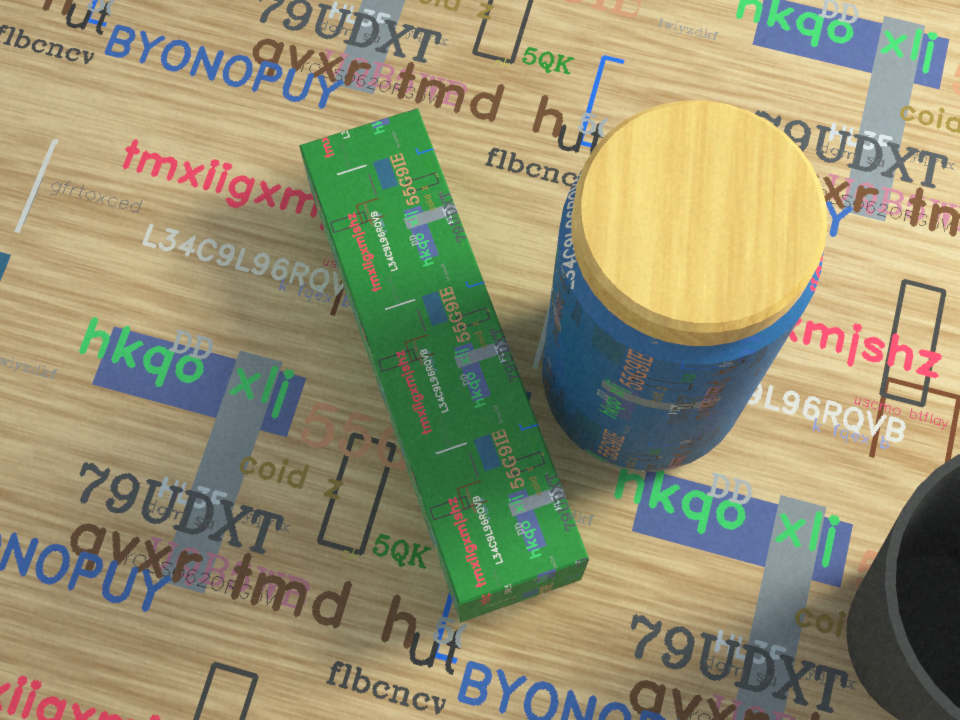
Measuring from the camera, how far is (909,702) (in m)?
0.437

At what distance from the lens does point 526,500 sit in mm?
475

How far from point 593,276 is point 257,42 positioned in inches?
9.81

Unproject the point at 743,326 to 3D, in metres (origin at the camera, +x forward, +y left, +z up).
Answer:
(0.382, -0.071, 0.009)

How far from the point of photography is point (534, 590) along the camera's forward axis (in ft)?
1.617

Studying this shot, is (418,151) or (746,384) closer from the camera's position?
(746,384)

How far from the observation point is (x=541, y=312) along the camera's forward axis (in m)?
0.541

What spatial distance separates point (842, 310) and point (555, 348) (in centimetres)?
13.7

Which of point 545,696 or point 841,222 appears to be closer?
point 545,696

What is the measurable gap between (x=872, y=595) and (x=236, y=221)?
0.903 ft

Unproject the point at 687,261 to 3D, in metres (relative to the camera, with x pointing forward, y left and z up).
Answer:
(0.386, -0.056, 0.027)

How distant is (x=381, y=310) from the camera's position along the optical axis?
19.56 inches

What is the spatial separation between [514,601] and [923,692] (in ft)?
0.492

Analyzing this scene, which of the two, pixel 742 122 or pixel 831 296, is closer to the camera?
pixel 742 122

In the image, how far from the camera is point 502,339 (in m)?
0.493

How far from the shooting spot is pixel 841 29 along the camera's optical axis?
58.0 cm

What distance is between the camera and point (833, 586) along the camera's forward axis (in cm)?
50.8
